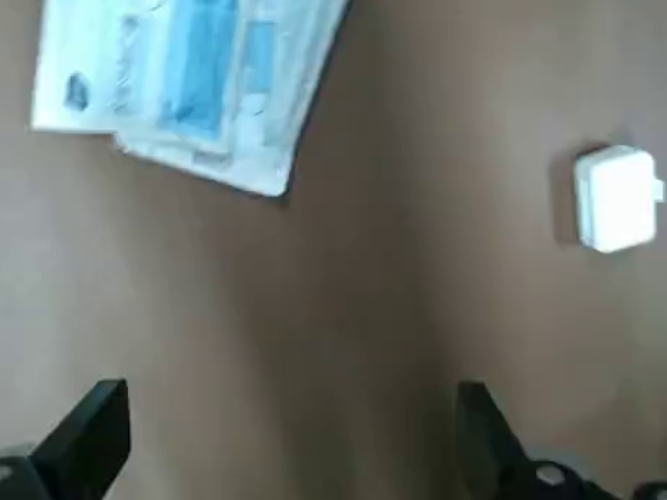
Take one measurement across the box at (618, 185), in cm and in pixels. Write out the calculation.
Actual span ≈ 11.5 cm
Opposite edges: (616, 145), (622, 248)
Span in pixels = √((622 − 616)² + (248 − 145)²) = 103 px
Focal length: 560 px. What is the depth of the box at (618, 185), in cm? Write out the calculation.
Depth = focal length × actual span / span in pixels = 560 × 11.5 / 103 = 62.5 cm
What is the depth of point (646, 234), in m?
0.621
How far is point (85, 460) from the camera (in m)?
0.117
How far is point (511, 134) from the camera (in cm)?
58.3
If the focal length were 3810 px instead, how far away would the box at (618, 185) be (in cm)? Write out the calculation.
Depth = focal length × actual span / span in pixels = 3810 × 11.5 / 103 = 425.4 cm
